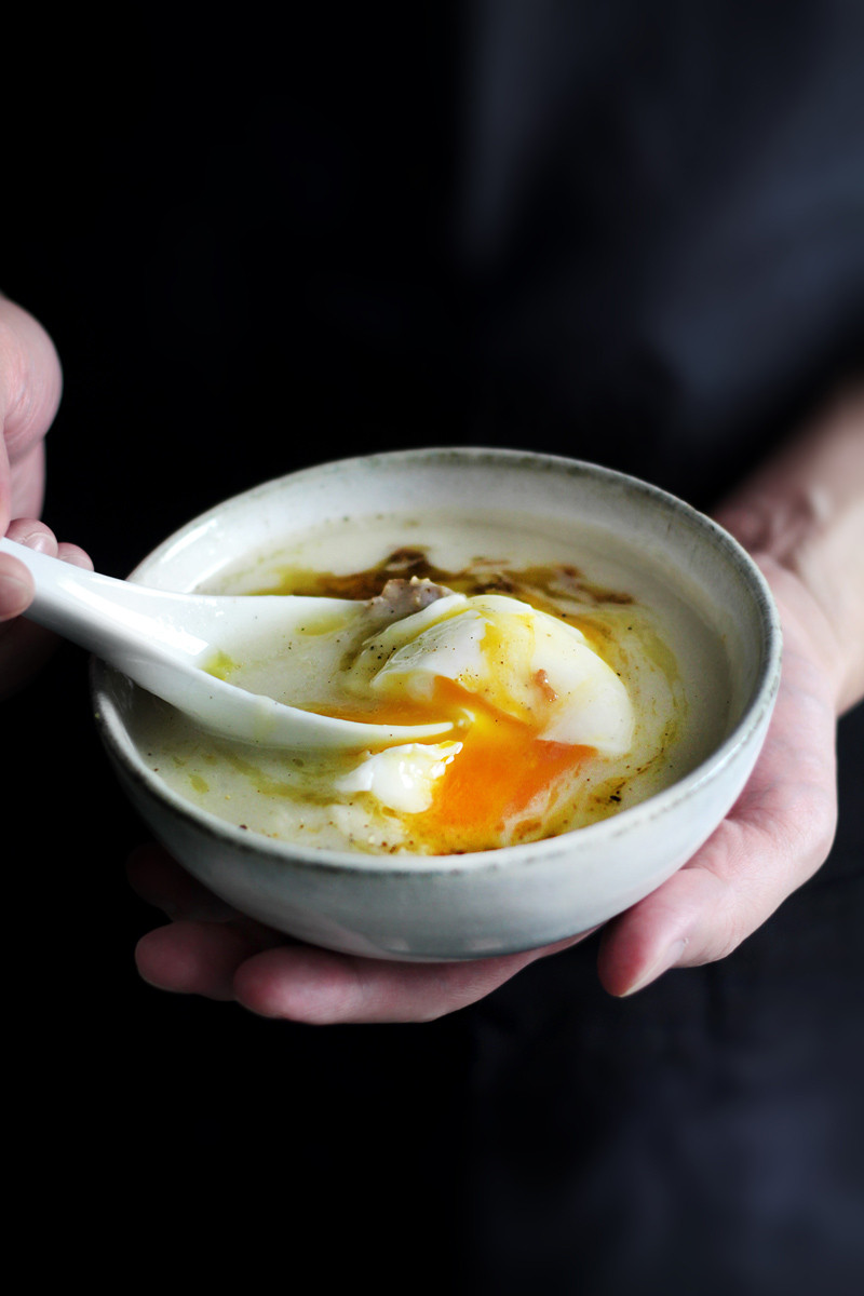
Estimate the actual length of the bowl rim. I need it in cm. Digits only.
13.3
